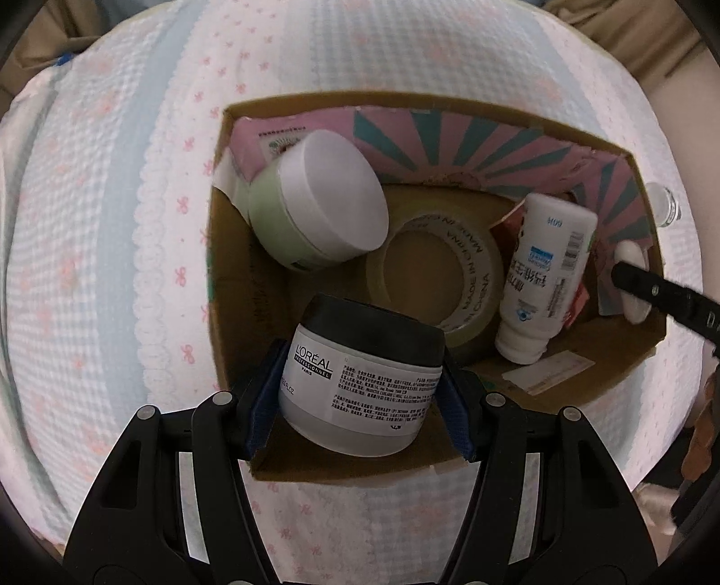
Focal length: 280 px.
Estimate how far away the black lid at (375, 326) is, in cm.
8.8
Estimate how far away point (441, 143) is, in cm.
14.8
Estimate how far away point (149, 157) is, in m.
0.189
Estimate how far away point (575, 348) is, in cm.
16.2
